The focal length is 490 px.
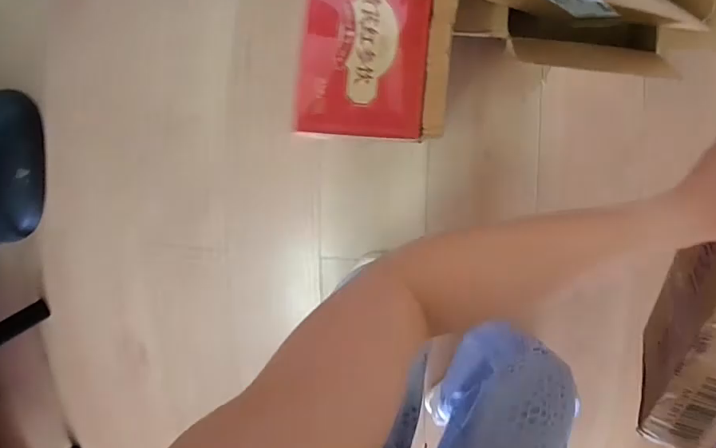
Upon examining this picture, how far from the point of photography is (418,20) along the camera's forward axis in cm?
60.8

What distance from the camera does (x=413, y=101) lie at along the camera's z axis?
2.044 feet

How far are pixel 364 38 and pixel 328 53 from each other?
50 millimetres

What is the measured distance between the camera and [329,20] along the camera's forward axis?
57.0 cm

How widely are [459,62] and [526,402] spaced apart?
58.8 cm

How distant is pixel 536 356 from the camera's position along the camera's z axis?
0.51m

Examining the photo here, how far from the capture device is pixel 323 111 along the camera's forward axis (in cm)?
58.9

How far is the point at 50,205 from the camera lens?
1.03 m

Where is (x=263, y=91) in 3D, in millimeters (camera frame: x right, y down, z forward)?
(-188, -244, 901)

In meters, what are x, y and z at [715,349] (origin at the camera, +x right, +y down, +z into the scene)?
(0.263, 0.104, 0.293)

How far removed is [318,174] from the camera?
2.962 feet

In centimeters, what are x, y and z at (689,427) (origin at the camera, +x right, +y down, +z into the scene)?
(27.0, 18.6, 32.6)

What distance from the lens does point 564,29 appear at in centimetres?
76.3

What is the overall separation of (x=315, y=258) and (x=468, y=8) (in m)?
0.52

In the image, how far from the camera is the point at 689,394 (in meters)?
0.32
